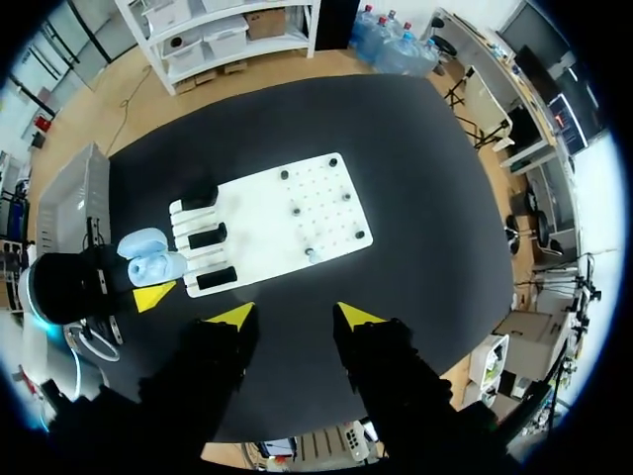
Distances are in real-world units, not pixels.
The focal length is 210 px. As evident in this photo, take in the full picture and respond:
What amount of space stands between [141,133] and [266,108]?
147.4 cm

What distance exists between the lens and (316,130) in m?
0.33

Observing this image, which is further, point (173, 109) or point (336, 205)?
point (173, 109)

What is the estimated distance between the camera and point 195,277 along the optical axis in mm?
283

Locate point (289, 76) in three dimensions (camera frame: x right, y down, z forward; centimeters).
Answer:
(-10.6, -111.4, 120.7)

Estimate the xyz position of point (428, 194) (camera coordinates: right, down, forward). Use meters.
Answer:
(0.229, -0.067, 0.332)

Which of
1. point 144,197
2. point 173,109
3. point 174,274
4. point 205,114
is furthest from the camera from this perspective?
point 173,109

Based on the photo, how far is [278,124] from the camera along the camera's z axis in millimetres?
331

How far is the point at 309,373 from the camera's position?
10.91 inches

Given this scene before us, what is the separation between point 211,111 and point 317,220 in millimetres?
297

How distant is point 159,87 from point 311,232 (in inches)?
77.33

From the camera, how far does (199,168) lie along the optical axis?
0.31m

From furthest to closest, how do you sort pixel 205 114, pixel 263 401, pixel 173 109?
pixel 173 109 > pixel 205 114 > pixel 263 401

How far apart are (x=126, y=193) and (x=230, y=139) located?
242 mm

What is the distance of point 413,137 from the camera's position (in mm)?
348

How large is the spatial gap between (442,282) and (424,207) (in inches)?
5.54

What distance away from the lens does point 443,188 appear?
337mm

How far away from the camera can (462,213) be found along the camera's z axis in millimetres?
333

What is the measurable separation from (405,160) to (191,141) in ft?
1.29

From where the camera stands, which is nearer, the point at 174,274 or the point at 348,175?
the point at 174,274

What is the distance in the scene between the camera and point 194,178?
1.016ft

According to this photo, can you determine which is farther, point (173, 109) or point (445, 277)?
point (173, 109)

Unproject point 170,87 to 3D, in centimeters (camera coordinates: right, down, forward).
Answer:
(-101.1, -109.0, 105.9)
